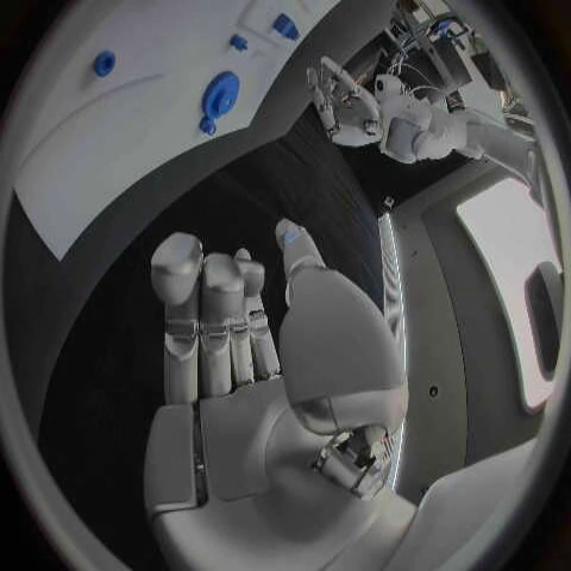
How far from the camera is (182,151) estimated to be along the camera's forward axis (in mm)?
178

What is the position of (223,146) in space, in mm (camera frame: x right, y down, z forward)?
(-127, -241, 289)

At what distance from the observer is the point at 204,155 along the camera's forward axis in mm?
249

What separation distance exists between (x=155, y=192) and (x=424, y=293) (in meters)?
2.31

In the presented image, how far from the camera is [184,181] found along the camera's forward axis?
0.25 metres

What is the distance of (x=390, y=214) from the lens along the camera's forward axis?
8.663 feet

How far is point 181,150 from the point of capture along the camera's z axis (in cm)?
17.4

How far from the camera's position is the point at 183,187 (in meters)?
0.26

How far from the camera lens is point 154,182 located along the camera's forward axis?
174mm

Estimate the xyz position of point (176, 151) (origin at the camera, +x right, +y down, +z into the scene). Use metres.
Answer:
(-0.147, -0.150, 0.167)

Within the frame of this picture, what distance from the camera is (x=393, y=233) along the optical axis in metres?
2.39

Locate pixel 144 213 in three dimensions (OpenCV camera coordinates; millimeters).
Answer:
(-222, -92, 194)

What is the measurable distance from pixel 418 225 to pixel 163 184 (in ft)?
9.66

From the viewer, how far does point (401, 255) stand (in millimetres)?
2044

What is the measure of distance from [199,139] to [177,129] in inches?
2.34

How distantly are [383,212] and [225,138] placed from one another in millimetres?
3557
